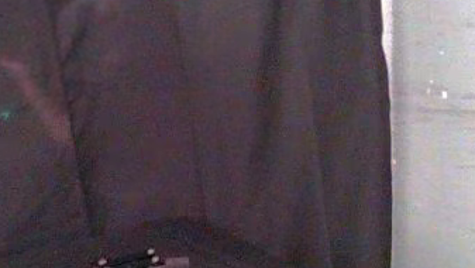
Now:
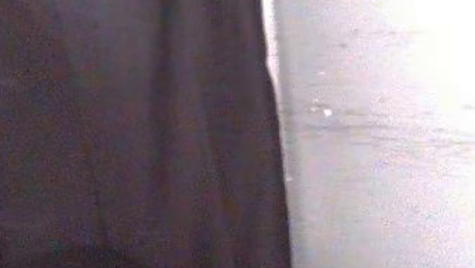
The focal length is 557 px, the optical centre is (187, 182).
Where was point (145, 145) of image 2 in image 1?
[249, 121]
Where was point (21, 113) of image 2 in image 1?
[130, 84]
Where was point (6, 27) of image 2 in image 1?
out of view
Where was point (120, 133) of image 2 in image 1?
[225, 107]
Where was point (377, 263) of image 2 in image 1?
out of view
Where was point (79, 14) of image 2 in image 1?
out of view
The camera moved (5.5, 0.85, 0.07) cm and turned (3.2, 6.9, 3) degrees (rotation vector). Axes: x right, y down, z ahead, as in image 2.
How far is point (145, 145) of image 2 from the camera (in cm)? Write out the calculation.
Match in image 1: (249, 121)
Lens distortion: small
Corrected for the turn = (249, 121) rotated by (-3.2, -6.9, -3) degrees = (179, 151)
Shift in x = 179 - 145 = 34 px
Pixels from centre = 179 - 187 = -8 px
Depth = (focal length × move right - pixels from centre × move ahead) / shift = (557 × 5.5 - (-8) × 0.07) / 34 = (3063.5 - (-0.56)) / 34 = 3064.06 / 34 = 90.1 cm
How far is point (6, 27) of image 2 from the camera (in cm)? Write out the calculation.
Match in image 1: out of view, so can't triangulate
Estimated depth ≈ 79.2 cm
